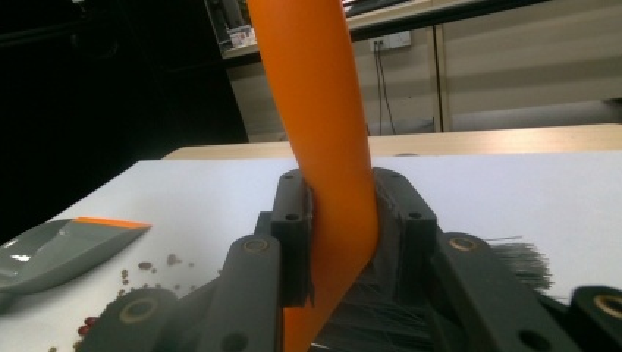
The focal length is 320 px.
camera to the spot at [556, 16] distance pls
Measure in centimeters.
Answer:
About 109.5cm
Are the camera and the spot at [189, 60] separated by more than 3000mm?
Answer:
No
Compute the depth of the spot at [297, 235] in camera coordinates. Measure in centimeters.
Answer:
About 7.3cm
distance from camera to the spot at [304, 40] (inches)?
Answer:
About 3.0in
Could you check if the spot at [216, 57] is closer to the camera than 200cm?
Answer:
Yes
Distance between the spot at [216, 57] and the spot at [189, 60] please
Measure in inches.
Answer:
About 5.2in
